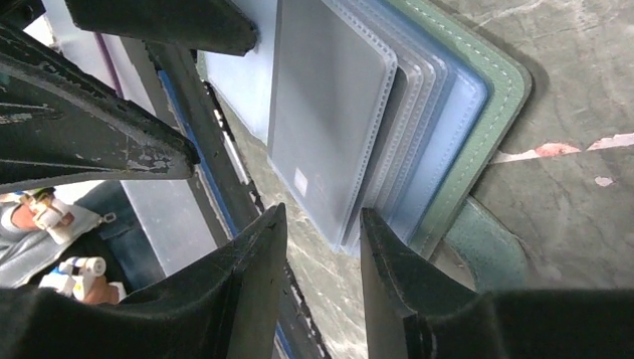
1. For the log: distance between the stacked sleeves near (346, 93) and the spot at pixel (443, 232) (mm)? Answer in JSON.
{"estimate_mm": 53}
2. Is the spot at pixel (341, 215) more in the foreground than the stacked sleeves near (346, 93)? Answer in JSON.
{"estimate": false}
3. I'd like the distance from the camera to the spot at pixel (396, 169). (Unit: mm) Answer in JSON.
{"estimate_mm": 128}
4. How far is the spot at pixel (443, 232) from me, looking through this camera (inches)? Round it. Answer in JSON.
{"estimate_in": 5}
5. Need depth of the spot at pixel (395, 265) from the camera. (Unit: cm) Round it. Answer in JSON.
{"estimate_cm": 9}
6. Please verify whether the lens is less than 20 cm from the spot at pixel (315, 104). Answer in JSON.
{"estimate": true}
